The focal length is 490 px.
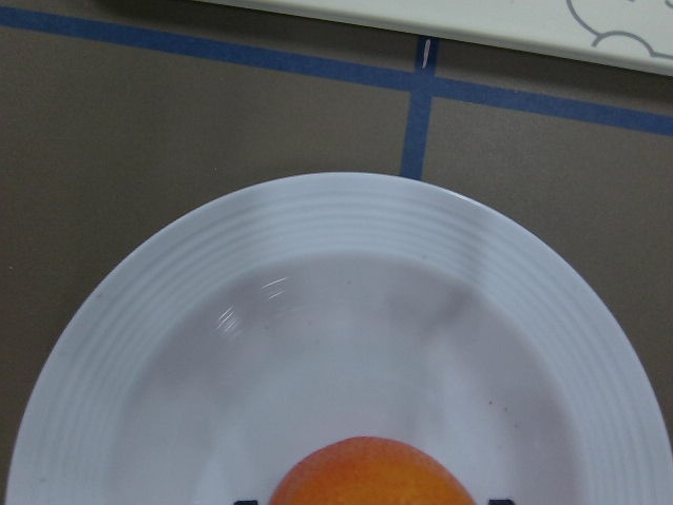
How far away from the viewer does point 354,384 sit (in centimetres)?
19.2

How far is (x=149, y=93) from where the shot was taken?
0.224 m

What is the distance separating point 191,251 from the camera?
175 millimetres

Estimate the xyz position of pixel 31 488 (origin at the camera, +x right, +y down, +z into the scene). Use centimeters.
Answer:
(-9.9, 7.7, 15.8)

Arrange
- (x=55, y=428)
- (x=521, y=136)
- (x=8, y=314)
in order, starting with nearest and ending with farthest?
(x=55, y=428) → (x=8, y=314) → (x=521, y=136)

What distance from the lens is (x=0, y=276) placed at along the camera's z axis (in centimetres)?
20.4

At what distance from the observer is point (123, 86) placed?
0.224 meters

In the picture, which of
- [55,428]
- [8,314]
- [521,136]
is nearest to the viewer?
[55,428]

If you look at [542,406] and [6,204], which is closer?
[542,406]

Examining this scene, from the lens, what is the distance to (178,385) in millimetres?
179

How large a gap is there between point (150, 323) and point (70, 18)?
0.159m

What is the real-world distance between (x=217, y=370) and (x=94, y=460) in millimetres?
50

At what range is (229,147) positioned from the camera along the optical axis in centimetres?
21.9

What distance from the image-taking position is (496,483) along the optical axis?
0.177m

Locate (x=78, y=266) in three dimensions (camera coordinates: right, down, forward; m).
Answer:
(-0.108, 0.006, 0.206)

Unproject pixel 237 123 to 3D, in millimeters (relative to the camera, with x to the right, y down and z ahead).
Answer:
(-44, -58, 222)

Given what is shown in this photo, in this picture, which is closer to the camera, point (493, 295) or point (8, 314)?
point (493, 295)

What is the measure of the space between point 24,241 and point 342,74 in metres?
0.157

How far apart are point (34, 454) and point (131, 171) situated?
0.383ft

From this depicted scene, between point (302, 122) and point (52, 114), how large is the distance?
112mm

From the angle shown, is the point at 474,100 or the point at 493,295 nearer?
the point at 493,295

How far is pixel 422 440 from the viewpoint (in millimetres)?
189

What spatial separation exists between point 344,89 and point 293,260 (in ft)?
0.306
